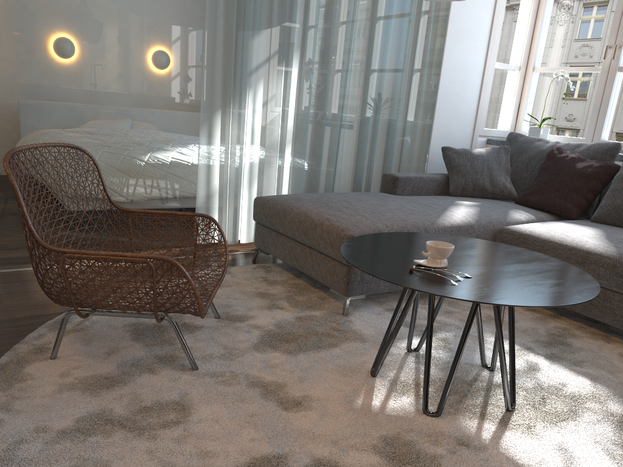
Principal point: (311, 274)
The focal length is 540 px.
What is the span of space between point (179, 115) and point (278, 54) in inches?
28.2

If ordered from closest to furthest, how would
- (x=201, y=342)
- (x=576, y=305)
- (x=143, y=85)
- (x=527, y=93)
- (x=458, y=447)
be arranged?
(x=458, y=447) < (x=201, y=342) < (x=576, y=305) < (x=143, y=85) < (x=527, y=93)

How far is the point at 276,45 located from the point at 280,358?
2.01 metres

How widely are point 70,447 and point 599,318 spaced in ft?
7.40

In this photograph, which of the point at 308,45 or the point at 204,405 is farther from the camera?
the point at 308,45

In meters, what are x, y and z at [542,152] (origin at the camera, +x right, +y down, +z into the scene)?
(1.55, -0.81, 3.59)

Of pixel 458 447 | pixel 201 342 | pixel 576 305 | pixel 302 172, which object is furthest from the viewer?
pixel 302 172

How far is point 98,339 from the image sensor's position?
6.77 feet

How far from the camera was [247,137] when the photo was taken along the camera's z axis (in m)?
3.23

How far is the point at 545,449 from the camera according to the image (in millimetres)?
1617

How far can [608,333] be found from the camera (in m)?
2.60

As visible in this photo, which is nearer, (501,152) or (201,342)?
(201,342)

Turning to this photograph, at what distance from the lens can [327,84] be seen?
342cm

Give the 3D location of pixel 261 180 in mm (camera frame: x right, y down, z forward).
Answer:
(-315, -583, 3371)

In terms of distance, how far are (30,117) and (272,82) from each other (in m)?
1.34

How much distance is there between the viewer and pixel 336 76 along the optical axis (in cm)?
344

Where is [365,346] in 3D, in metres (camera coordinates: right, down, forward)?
(0.22, 0.30, 2.21)

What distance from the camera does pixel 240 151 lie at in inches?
127

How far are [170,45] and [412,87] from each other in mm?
1744

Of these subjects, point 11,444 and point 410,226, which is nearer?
point 11,444

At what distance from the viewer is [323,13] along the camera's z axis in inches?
128

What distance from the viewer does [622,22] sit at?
3.72 m

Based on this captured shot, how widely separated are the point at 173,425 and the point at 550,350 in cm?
164
